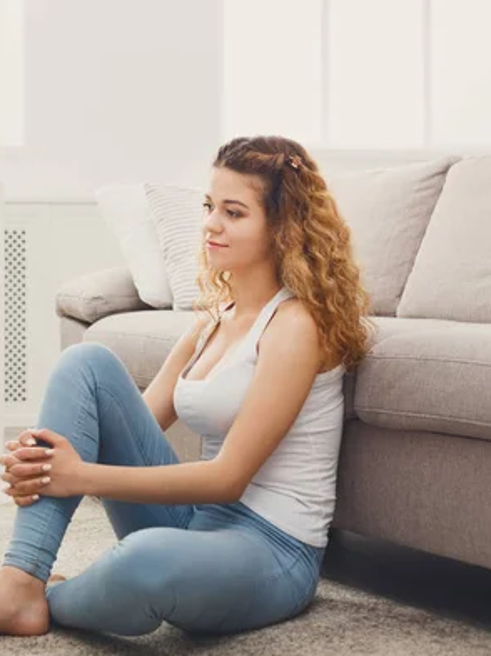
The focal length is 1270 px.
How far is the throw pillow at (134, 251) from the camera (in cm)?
351.6
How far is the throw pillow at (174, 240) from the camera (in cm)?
343.6
